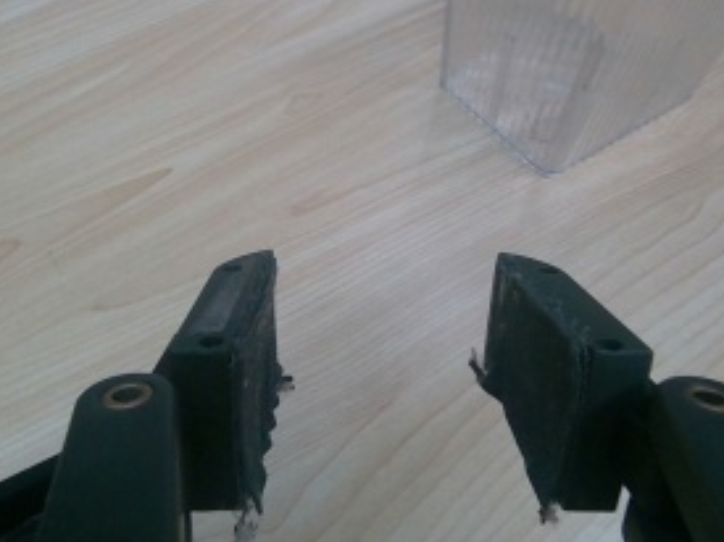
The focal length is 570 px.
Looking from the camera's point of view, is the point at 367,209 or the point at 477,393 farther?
the point at 367,209

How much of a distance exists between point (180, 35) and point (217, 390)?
0.949 ft

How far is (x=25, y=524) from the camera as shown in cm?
6.3

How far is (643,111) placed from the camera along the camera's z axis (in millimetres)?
261

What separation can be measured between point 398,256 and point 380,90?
99mm

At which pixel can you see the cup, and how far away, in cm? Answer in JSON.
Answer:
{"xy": [591, 56], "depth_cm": 20.5}

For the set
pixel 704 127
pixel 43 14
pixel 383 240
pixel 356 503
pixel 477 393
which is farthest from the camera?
pixel 43 14

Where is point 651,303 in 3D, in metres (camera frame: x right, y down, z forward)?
(0.112, 0.013, 0.227)

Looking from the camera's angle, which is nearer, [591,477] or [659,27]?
[591,477]

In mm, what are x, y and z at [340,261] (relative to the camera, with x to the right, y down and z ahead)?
(-9, -4, 235)

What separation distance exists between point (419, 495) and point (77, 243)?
0.17m

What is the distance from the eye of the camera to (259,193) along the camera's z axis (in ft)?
0.83

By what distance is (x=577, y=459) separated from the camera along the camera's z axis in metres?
0.08

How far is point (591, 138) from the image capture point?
0.815ft

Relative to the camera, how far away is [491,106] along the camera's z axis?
0.863ft

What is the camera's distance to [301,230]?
0.24 metres

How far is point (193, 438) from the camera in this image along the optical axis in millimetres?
76
